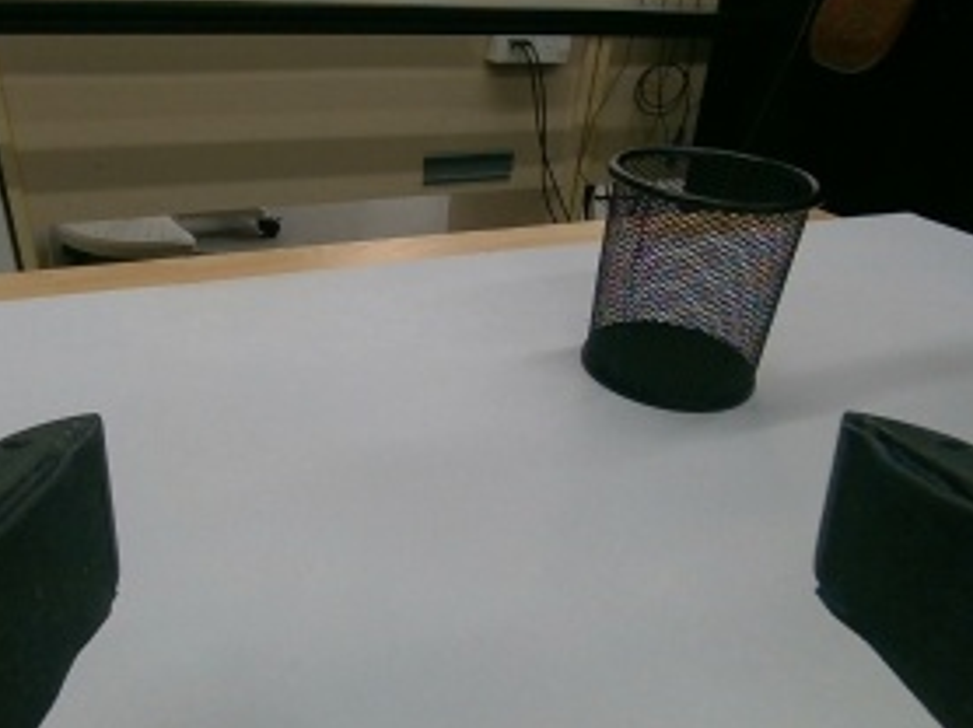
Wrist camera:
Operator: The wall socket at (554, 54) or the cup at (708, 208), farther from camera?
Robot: The wall socket is further away.
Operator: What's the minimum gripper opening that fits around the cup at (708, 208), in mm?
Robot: 76mm
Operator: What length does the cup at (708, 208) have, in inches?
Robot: Looks like 5in.
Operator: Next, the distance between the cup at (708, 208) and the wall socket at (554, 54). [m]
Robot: The distance is about 1.40m.
